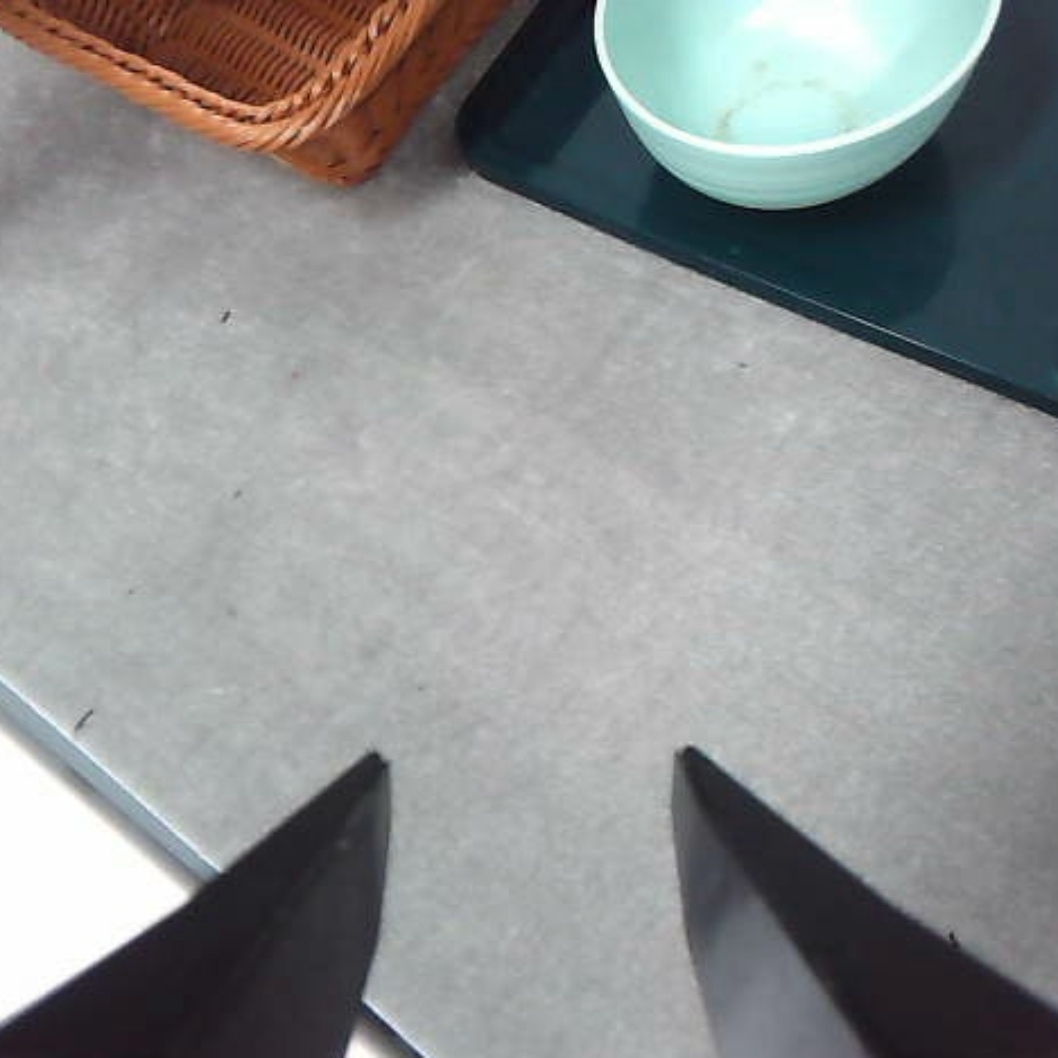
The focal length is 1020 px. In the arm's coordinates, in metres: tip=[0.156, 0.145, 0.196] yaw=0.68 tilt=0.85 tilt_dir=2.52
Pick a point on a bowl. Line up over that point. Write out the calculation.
Bowl: pixel (792, 93)
Going straight down, the gripper lands at: (708, 915)
Error right in the image ≈ 0.049 m
Error up in the image ≈ 0.273 m
Image right, in the arm's axes = (cos(yaw), sin(yaw)) = (cos(0.68), sin(0.68)) = (0.778, 0.629)
Image up, in the arm's axes = (-sin(yaw), cos(yaw)) = (-0.629, 0.778)
Move = error right · image right + error up · image up = 0.049 · (0.778, 0.629) + 0.273 · (-0.629, 0.778) = (-0.134, 0.243) m
Target = tip + move = (0.156, 0.145) + (-0.134, 0.243) = (0.022, 0.388) m
Length of the move = √((-0.134)² + 0.243²) = 0.277 m
Lined up to begin with (within 0.02 m)? 0.277 ≥ 0.02, so no
